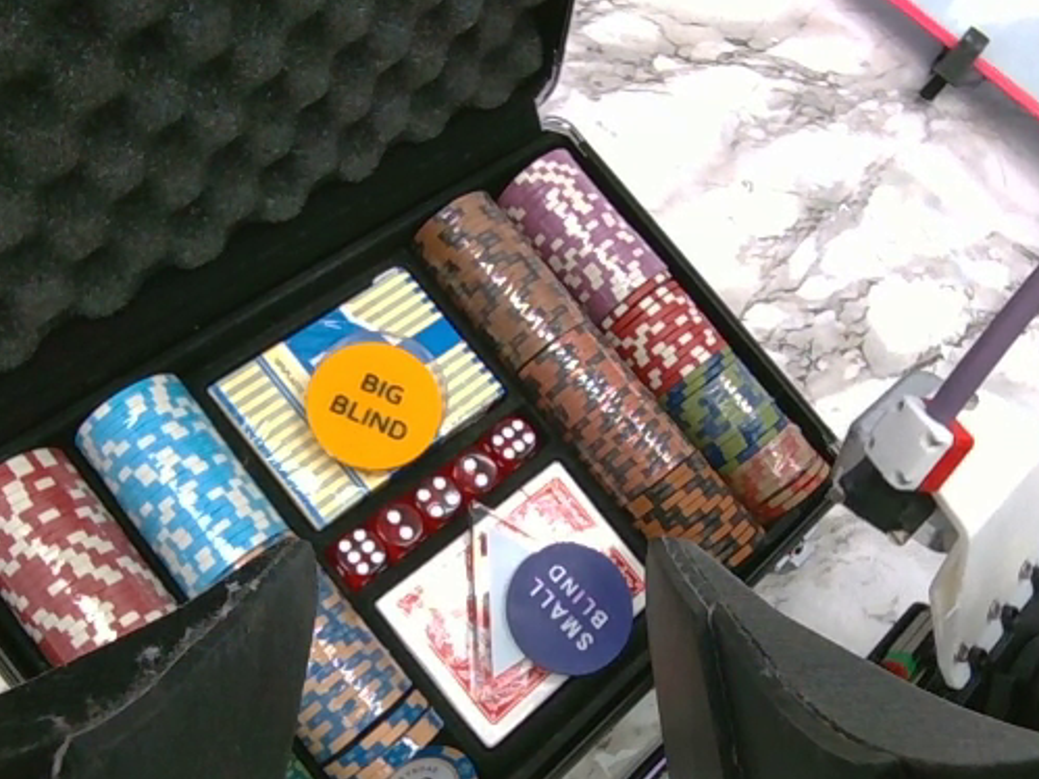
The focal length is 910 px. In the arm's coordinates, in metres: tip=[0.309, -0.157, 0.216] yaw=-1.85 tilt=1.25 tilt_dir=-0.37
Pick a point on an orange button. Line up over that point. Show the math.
Orange button: at (375, 407)
Where the gripper would land: (361, 671)
Gap right in the picture ≈ -0.001 m
Gap up in the picture ≈ 0.093 m
Picture right, in the arm's axes = (cos(yaw), sin(yaw)) = (cos(-1.85), sin(-1.85)) = (-0.276, -0.961)
Picture up, in the arm's axes = (-sin(yaw), cos(yaw)) = (0.961, -0.276)
Move = gap right * picture right + gap up * picture up = -0.001 * (-0.276, -0.961) + 0.093 * (0.961, -0.276) = (0.090, -0.025) m
Target = tip + move = (0.309, -0.157) + (0.090, -0.025) = (0.399, -0.182) m
Length of the move = sqrt(0.090^2 + (-0.025)^2) = 0.093 m
Lined up already (within 0.02 m)? 0.093 >= 0.02, so no
